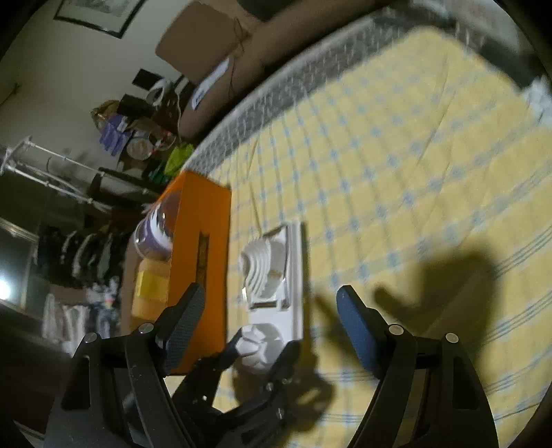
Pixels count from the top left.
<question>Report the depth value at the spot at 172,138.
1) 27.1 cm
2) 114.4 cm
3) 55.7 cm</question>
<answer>2) 114.4 cm</answer>
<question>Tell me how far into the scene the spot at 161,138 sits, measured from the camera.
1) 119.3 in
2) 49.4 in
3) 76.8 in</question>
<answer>2) 49.4 in</answer>
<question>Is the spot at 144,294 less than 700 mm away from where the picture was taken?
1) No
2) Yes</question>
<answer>2) Yes</answer>
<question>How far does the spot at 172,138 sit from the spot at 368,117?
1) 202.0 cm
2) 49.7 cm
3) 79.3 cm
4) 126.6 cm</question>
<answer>4) 126.6 cm</answer>
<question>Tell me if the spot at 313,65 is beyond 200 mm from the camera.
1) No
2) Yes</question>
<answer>2) Yes</answer>
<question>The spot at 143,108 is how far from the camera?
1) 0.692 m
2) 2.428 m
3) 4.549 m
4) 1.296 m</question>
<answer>4) 1.296 m</answer>
